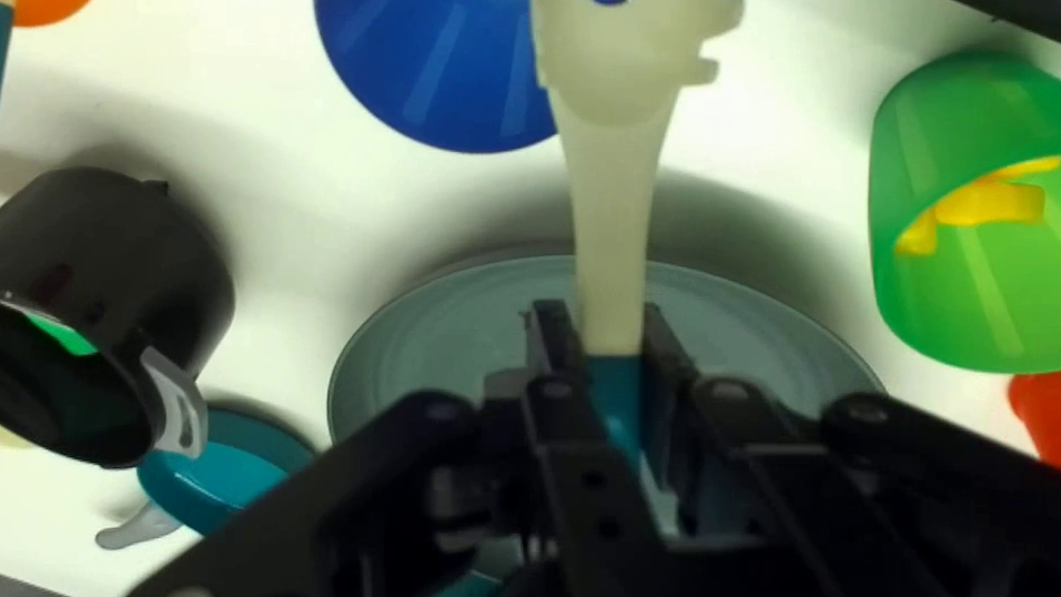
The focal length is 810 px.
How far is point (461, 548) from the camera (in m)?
0.123
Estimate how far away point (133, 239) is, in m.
0.326
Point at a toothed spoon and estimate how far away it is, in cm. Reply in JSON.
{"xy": [617, 172], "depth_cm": 14.6}
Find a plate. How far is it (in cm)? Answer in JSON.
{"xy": [440, 332], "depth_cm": 37.8}
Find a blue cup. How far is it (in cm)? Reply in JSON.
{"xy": [427, 49], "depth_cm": 24.0}
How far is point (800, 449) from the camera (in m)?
0.105
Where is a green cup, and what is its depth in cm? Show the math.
Location: (967, 118)
Endpoints: (1008, 53), (1008, 374)
Apparent size = 374 − 53 = 321 px
True size ≈ 9.4 cm
Distance from the camera = focal length × true size ÷ apparent size = 810 × 9.4 ÷ 321 = 23.7 cm
